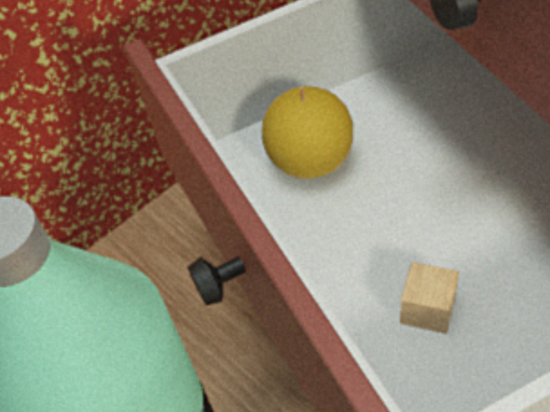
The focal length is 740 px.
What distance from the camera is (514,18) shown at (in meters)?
0.354

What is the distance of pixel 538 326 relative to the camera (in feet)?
1.370

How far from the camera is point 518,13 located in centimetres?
34.9

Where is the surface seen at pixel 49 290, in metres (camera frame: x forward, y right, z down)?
(0.281, -0.085, 0.032)

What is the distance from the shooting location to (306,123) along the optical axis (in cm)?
47.0

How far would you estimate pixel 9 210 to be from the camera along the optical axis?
0.898 feet

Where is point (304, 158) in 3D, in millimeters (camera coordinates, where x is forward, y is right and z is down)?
(476, 19, -30)

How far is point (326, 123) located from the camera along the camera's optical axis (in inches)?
18.58

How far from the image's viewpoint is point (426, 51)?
0.581 meters

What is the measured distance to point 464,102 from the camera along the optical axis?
541mm
